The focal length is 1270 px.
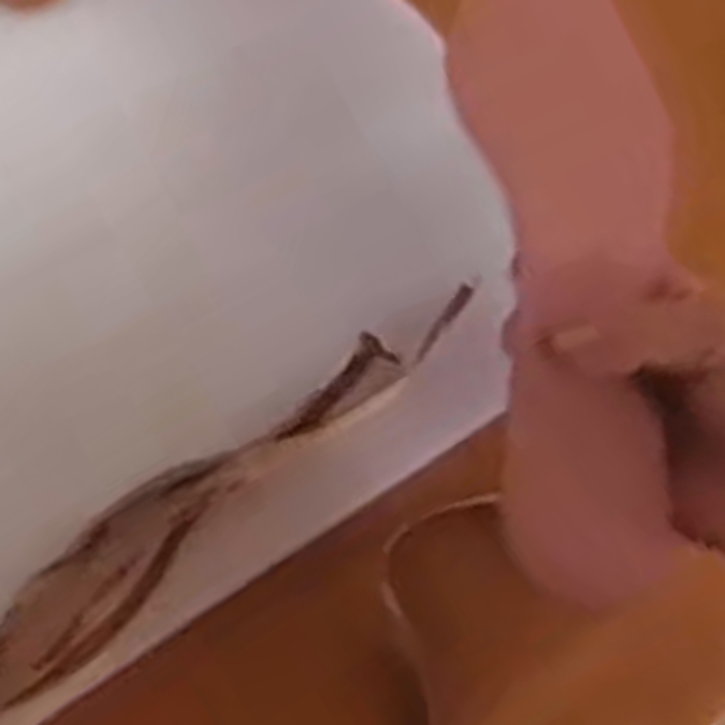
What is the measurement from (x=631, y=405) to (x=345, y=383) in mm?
114

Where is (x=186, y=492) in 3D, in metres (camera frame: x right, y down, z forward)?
(-0.062, 0.045, 0.449)

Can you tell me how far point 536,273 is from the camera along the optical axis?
16.24 inches

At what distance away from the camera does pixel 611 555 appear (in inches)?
15.63

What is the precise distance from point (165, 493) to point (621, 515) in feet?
0.51

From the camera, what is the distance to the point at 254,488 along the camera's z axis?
0.45 m

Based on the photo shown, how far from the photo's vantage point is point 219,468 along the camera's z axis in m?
0.46

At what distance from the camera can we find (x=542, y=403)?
0.40 m

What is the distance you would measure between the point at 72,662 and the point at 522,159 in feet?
0.72

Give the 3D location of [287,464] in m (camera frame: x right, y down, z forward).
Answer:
(-0.027, 0.036, 0.459)

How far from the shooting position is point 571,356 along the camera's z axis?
404 millimetres

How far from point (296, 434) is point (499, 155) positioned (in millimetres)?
125

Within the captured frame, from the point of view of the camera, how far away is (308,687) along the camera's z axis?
43.3 cm

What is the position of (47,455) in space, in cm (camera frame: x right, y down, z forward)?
(-12.7, 3.7, 51.0)

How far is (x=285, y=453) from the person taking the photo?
46.1 cm

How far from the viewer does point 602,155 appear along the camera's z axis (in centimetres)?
42.4

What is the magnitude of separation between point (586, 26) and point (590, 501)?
0.547ft

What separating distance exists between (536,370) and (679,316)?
4.7 cm
